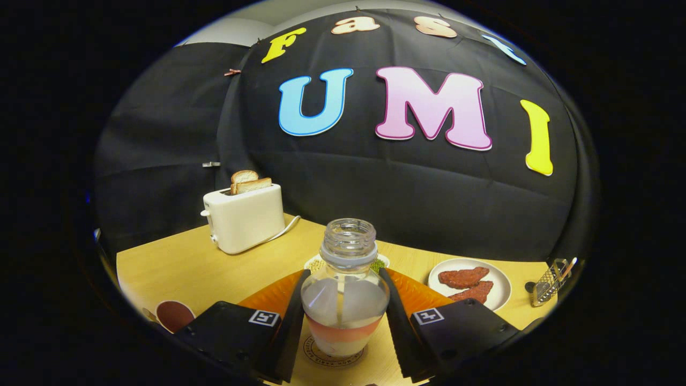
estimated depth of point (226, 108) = 0.731 meters
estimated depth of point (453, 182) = 0.410 meters
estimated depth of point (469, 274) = 0.295 meters
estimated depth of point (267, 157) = 0.681 meters
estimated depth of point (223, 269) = 0.301 meters
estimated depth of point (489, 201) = 0.374 meters
